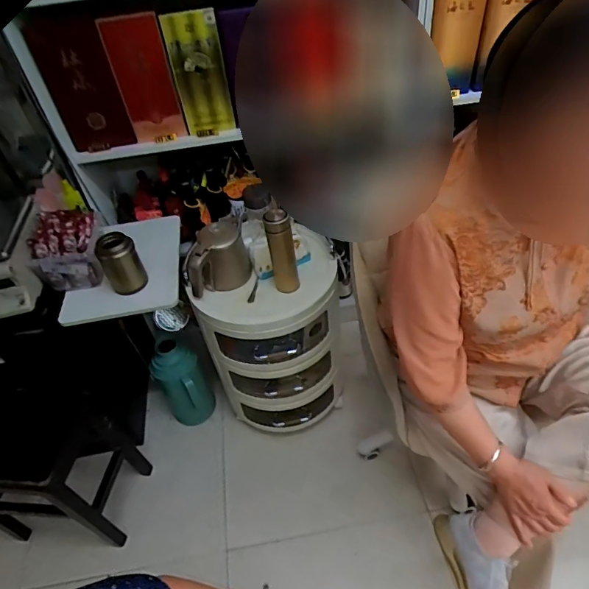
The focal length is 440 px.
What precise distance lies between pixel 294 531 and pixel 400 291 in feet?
3.094

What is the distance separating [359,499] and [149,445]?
0.713 m

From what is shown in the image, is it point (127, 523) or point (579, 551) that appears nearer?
point (579, 551)

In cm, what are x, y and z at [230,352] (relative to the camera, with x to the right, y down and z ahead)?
(-17.3, 15.5, 117.0)

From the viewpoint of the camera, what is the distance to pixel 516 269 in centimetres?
71.1

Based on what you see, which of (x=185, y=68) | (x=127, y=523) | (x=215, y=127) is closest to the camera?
(x=185, y=68)

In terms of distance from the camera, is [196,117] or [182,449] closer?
[196,117]

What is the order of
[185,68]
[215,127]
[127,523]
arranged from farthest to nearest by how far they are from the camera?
[127,523]
[215,127]
[185,68]

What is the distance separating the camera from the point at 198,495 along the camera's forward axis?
1374mm

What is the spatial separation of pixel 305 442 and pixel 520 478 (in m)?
0.807

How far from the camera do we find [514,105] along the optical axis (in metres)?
1.329

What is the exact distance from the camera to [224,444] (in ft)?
4.713

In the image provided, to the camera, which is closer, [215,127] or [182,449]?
[215,127]

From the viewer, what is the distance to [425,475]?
1335mm

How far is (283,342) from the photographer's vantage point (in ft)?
3.649

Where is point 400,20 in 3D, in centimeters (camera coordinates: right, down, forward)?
(26.5, -68.3, 108.7)

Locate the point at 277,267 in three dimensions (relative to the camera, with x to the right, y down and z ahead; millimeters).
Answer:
(-42, -68, 1104)

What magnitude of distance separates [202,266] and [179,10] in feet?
1.990

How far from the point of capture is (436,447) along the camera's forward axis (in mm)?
944

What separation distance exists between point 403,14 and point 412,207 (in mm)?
505

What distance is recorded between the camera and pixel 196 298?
1.119 meters

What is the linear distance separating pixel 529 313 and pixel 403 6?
32.10 inches

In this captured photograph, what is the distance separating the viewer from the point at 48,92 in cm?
106.1
